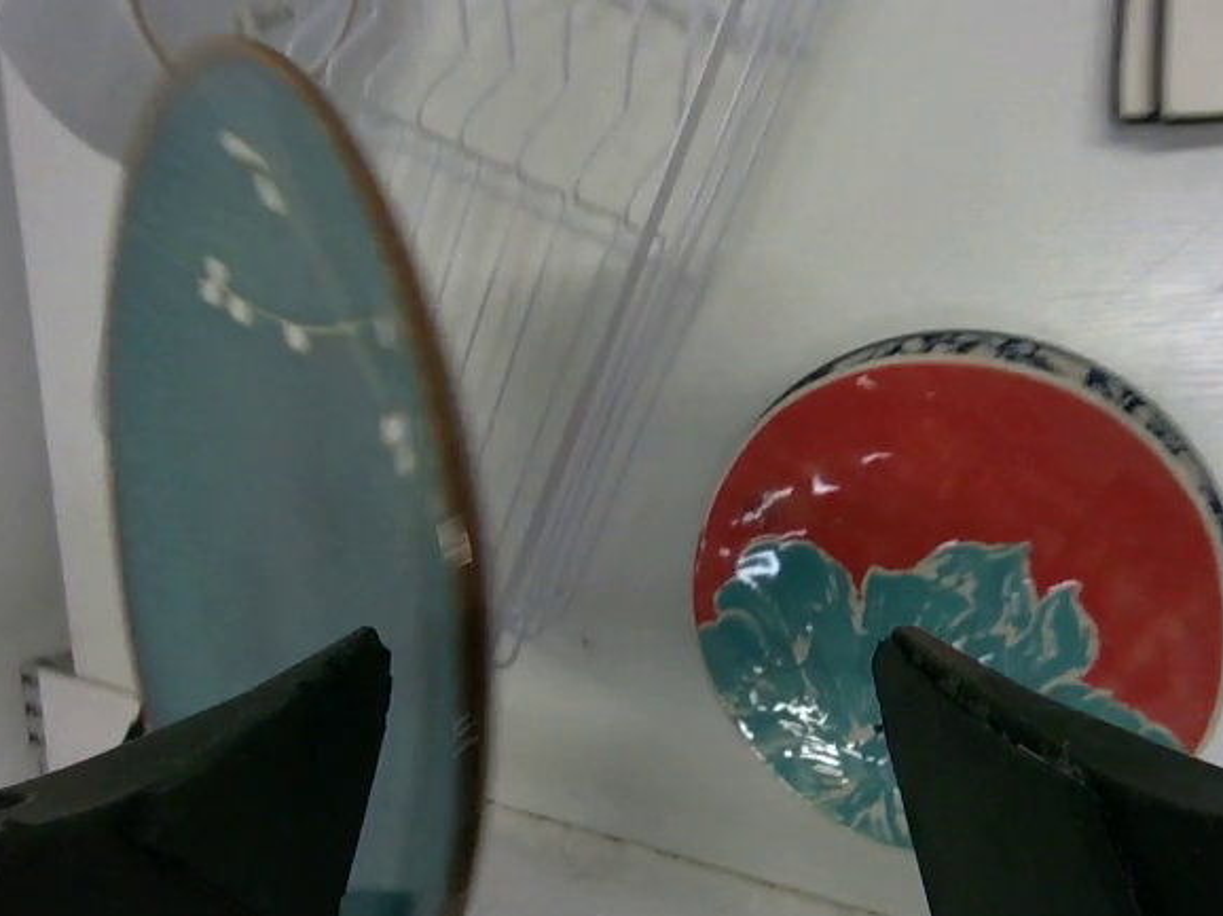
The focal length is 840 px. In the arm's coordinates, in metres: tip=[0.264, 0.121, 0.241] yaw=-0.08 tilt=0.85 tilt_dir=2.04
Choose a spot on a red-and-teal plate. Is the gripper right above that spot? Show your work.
Red-and-teal plate: pixel (976, 487)
Spot straight below the gripper: (918, 500)
Error right in the image ≈ 0.024 m
Error up in the image ≈ 0.007 m
Image right, in the arm's axes = (cos(yaw), sin(yaw)) = (cos(-0.08), sin(-0.08)) = (0.997, -0.080)
Image up, in the arm's axes = (-sin(yaw), cos(yaw)) = (0.080, 0.997)
Move = error right * image right + error up * image up = 0.024 * (0.997, -0.080) + 0.007 * (0.080, 0.997) = (0.024, 0.005) m
Target = tip + move = (0.264, 0.121) + (0.024, 0.005) = (0.288, 0.126) m
Distance to move = sqrt(0.024^2 + 0.005^2) = 0.025 m
Lined up (within 0.02 m)? 0.025 >= 0.02, so no
